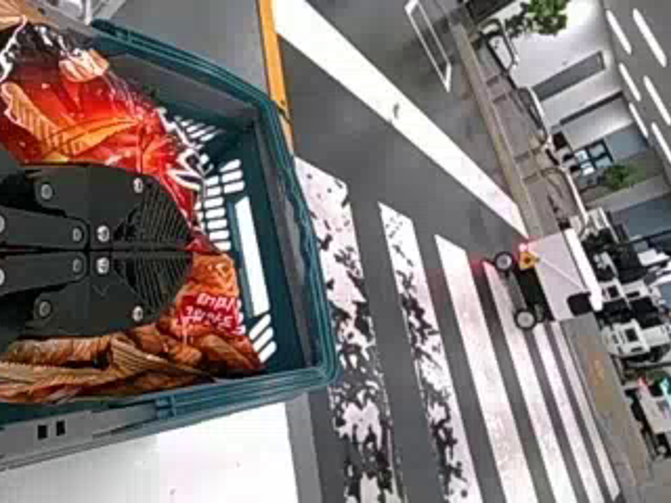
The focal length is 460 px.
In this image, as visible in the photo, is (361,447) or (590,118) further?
(590,118)

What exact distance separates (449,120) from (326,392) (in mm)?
4019

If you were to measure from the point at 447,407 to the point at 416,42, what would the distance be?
163.98 inches

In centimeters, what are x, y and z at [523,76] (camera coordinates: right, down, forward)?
(509.9, -476.7, 1226.8)

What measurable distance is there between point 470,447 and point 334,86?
2.245 metres

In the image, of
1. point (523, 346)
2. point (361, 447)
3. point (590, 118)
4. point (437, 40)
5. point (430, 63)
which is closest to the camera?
point (361, 447)

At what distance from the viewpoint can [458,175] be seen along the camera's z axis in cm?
436.8

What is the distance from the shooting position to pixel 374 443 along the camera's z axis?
1815mm

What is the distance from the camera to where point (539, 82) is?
1266.6cm

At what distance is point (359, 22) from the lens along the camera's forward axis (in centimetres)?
371.7

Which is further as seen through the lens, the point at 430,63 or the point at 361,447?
the point at 430,63

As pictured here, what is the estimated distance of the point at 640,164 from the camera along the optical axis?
12963 millimetres

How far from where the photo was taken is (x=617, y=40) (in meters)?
10.468

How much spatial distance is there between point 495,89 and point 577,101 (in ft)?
25.647

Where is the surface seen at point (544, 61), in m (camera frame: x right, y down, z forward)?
(5.486, -5.000, 11.854)

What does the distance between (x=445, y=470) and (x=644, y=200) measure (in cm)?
1372.8

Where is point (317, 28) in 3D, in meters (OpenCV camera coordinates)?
(-0.115, -1.452, 2.933)

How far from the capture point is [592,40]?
1140.5cm

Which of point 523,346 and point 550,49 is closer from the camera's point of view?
point 523,346

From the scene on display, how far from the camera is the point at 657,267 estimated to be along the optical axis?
9.420 m

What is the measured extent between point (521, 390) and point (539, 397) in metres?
0.476

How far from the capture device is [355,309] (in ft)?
6.785

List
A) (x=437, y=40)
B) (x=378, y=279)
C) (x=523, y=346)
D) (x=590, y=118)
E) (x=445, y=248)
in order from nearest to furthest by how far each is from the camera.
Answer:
(x=378, y=279)
(x=445, y=248)
(x=523, y=346)
(x=437, y=40)
(x=590, y=118)
